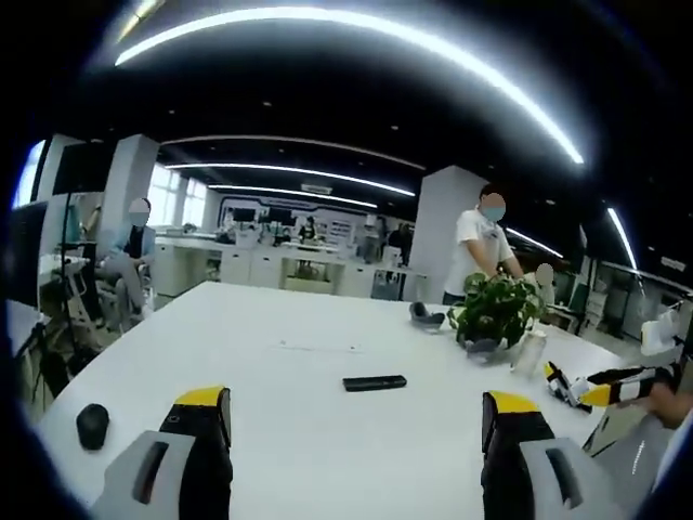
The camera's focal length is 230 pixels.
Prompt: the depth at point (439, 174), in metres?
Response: 2.41 metres

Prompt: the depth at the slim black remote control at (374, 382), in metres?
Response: 0.47 metres

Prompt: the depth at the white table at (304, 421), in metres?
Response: 0.33 metres

